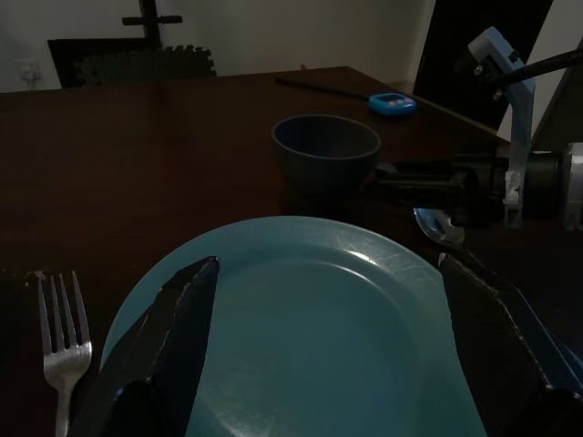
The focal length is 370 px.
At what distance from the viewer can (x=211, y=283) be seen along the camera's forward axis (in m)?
0.10

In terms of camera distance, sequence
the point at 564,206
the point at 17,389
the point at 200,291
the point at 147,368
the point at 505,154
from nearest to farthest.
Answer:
the point at 147,368 → the point at 200,291 → the point at 17,389 → the point at 564,206 → the point at 505,154

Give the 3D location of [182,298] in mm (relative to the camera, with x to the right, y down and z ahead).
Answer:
(-25, 18, 81)

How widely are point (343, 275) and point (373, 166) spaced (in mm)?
106

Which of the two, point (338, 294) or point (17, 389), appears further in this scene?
point (338, 294)

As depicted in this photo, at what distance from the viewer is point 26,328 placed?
213 millimetres

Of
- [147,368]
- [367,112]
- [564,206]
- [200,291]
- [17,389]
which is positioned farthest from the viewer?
[367,112]

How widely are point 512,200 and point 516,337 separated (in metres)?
0.21

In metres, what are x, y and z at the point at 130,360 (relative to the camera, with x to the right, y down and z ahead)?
(-0.030, 0.026, 0.065)

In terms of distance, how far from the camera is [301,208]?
0.33 m

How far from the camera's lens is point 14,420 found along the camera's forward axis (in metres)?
0.17

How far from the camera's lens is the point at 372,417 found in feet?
0.59

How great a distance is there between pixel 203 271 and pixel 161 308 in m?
0.02

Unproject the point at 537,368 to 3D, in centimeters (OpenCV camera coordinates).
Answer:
(4.2, 2.7, 6.4)

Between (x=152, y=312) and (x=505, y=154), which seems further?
(x=505, y=154)

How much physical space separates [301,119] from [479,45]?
7.18 inches

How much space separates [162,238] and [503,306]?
256 mm

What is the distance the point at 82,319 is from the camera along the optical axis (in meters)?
0.22

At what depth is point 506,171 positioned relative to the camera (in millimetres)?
249

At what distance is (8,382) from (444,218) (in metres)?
0.31

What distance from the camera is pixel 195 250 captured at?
0.25 m

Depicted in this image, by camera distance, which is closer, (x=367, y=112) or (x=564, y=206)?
(x=564, y=206)

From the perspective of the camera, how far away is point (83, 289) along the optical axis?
0.783 feet
